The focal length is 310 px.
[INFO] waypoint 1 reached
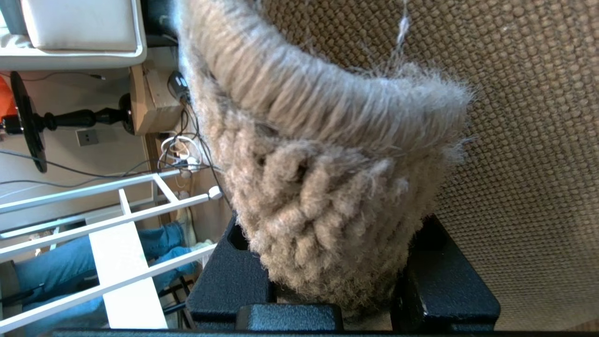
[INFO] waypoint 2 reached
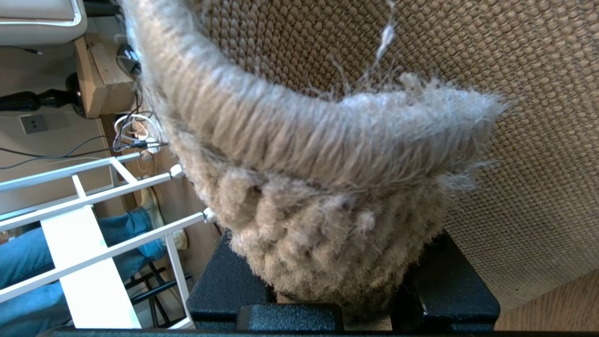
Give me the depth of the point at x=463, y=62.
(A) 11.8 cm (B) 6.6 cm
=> A
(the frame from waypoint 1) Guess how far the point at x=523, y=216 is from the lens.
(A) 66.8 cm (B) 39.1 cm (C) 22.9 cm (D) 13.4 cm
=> D
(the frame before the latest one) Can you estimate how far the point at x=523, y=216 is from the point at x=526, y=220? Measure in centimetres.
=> 0.2 cm
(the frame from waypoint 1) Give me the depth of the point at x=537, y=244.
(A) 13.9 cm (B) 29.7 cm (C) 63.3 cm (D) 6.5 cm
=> A
